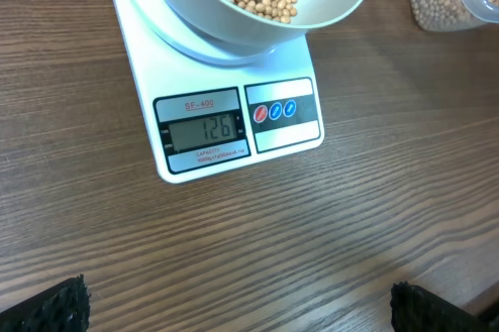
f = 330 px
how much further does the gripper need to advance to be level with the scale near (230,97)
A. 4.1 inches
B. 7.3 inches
B
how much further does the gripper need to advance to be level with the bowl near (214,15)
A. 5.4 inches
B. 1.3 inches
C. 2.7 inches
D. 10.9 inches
A
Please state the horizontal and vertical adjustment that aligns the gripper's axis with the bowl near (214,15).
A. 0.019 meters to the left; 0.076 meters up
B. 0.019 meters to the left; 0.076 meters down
A
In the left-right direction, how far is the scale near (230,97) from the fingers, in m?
0.014 meters to the left
